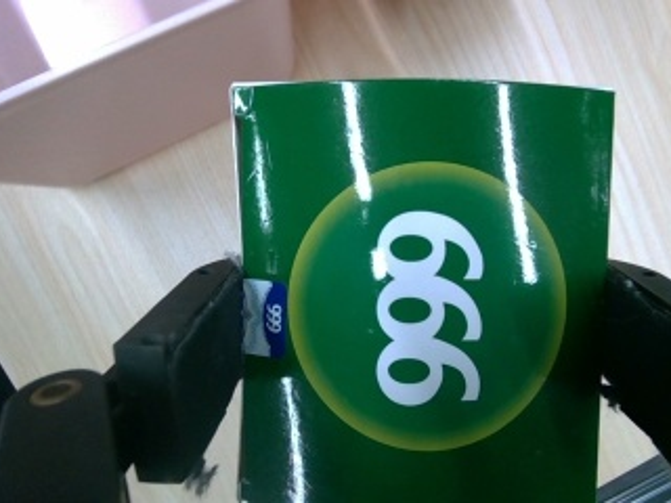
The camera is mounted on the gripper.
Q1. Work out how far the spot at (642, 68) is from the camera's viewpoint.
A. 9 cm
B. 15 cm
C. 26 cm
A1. C. 26 cm

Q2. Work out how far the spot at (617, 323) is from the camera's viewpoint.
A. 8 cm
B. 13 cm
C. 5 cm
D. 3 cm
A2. A. 8 cm

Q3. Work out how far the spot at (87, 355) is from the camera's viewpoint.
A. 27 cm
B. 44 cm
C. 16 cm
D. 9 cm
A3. A. 27 cm

